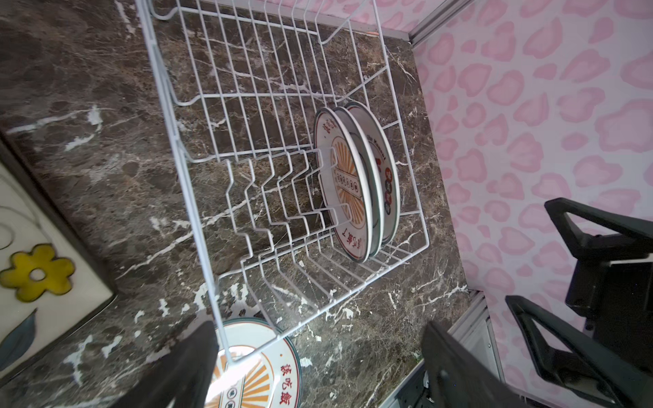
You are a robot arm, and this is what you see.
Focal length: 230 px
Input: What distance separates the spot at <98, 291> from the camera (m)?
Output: Around 0.221 metres.
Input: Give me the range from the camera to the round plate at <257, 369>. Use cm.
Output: Around 31.9 centimetres.
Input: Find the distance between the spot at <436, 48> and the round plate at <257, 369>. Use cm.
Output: Around 81.5 centimetres.
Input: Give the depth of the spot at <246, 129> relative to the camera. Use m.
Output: Around 0.356 metres.
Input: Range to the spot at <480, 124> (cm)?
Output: Around 60.3 centimetres.
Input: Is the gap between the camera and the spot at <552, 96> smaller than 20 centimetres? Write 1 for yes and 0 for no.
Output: 0
